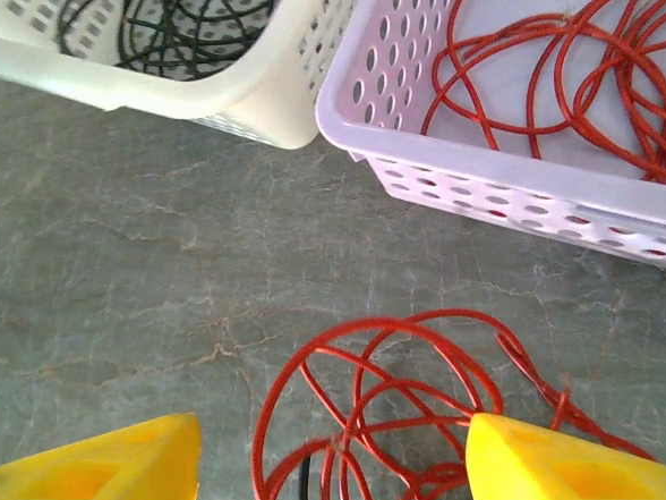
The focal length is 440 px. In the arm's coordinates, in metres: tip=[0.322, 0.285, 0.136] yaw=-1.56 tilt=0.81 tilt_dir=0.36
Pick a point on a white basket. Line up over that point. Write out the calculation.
White basket: at (262, 101)
Where the gripper would land: (419, 417)
Error right in the picture: about -0.044 m
Error up in the picture: about 0.121 m
Picture right, in the arm's axes = (cos(yaw), sin(yaw)) = (cos(-1.56), sin(-1.56)) = (0.011, -1.000)
Picture up, in the arm's axes = (-sin(yaw), cos(yaw)) = (1.000, 0.011)
Move = error right * picture right + error up * picture up = -0.044 * (0.011, -1.000) + 0.121 * (1.000, 0.011) = (0.121, 0.045) m
New position = tip + move = (0.322, 0.285) + (0.121, 0.045) = (0.443, 0.330) m
Distance to move = sqrt(0.121^2 + 0.045^2) = 0.129 m
Lined up before the move (within 0.02 m)? 0.129 >= 0.02, so no
